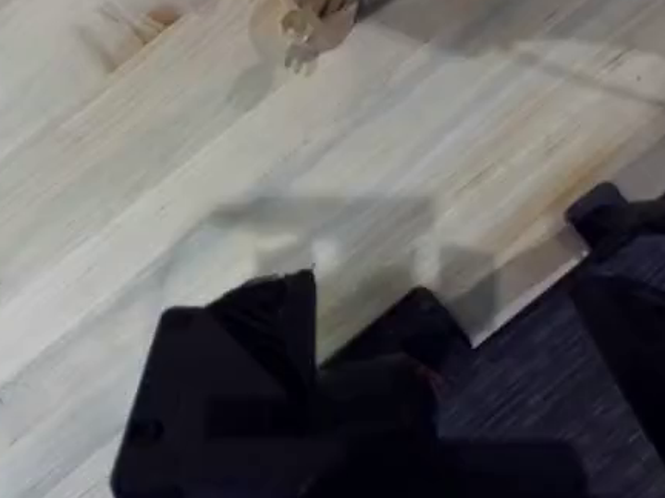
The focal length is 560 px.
| distance camera to point <477, 139> | 18.2 in. |
| point <427, 325> to point <153, 297> dist | 8.7 in. |
| camera depth of point <441, 278> | 18.3 in. |
| shallower of point <445, 111> and point <565, 417> | Point <445, 111>. |
| viewer distance to point <427, 325> | 17.8 in. |
